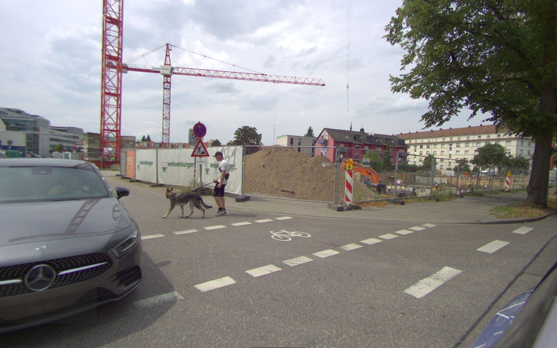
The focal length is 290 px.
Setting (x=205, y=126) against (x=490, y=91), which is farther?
(x=490, y=91)

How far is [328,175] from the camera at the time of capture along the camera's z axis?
1652cm

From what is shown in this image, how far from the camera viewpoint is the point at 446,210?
976 cm

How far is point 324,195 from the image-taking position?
49.8ft

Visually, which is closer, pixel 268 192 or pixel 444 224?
pixel 444 224

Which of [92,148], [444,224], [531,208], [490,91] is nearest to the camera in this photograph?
[444,224]

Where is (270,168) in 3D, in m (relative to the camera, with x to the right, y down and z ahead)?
(-0.24, -0.11, 16.34)

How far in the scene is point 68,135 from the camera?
238 ft

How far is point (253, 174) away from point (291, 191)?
2.60m

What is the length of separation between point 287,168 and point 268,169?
1065mm

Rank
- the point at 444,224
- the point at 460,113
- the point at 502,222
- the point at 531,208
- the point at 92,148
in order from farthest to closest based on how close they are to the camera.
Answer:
the point at 92,148 > the point at 460,113 > the point at 531,208 > the point at 502,222 > the point at 444,224

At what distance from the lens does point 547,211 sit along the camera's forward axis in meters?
11.1

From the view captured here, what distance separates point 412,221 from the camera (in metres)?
7.73

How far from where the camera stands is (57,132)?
70787 millimetres

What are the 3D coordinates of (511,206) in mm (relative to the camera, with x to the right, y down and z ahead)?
(9905, 1430, 12078)

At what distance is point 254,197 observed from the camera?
11212 mm

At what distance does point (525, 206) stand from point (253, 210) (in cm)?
1126

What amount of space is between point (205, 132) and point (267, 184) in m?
4.77

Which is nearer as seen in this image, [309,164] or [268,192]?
[268,192]

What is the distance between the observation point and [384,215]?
8.38 meters

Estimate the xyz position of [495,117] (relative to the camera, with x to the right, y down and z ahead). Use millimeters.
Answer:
(10205, -2359, 13283)

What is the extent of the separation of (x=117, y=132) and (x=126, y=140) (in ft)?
5.75

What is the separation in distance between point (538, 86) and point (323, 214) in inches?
479
